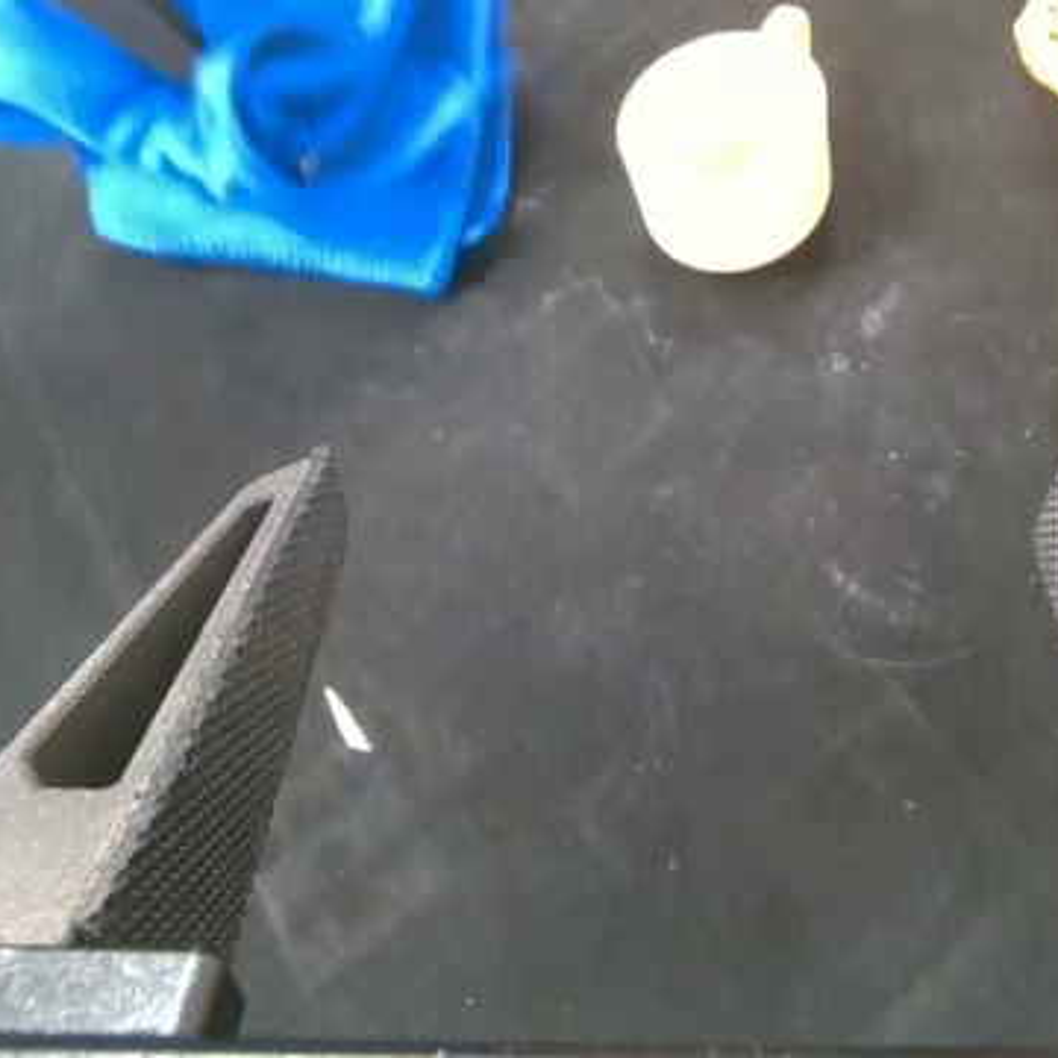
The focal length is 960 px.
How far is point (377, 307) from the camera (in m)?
0.307
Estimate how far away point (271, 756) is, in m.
0.102
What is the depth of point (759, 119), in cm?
24.5
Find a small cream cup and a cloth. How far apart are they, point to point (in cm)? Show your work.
Small cream cup: pixel (727, 104), depth ≈ 24.9 cm
Cloth: pixel (310, 163), depth ≈ 27.6 cm
Offset in the image plane ≈ 11.8 cm
Depth offset = 27.6 - 24.9 = 2.7 cm
Straight-line distance = √(offset in the image plane² + depth offset²) = √(11.8² + 2.7²) = 12.1 cm
